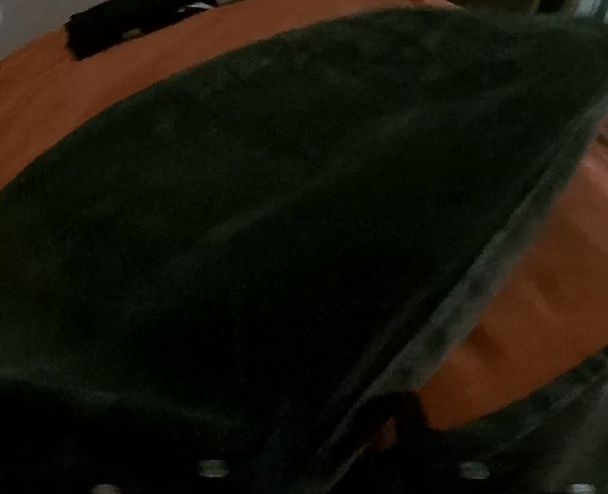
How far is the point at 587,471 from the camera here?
0.362 ft

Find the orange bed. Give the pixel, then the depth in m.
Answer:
(585, 281), 0.182 m

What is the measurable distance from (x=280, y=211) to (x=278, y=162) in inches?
1.43

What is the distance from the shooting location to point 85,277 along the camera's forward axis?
0.592 ft

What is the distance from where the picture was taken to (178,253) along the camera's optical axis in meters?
0.18

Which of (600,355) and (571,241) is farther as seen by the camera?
(571,241)

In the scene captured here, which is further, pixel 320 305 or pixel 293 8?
pixel 293 8

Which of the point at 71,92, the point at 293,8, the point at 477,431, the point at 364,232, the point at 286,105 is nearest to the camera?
the point at 477,431

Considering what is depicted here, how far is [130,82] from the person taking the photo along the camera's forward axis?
1.006 feet

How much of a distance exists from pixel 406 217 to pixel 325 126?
8.2 centimetres

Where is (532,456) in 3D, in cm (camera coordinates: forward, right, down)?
(11.8, 9.8, 8.8)

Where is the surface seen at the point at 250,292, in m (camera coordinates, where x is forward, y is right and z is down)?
(0.164, -0.024, 0.020)

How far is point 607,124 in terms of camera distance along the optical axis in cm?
28.0

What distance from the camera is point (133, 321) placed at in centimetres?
16.1

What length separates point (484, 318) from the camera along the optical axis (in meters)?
0.17

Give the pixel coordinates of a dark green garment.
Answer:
(227, 233)

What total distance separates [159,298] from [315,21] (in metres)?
0.35

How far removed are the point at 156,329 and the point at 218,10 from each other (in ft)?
1.43

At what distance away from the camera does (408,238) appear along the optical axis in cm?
17.3
